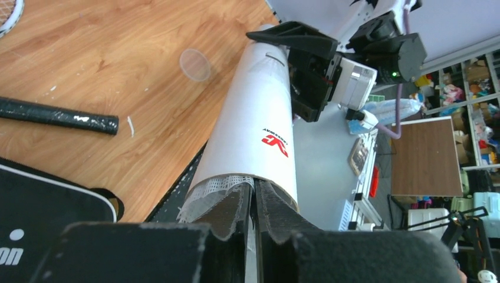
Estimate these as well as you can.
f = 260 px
measured depth of the translucent disc at (195, 64) = 504mm
the translucent disc at (195, 64) real width = 68mm
the shuttlecock at (213, 191) z-depth = 125mm
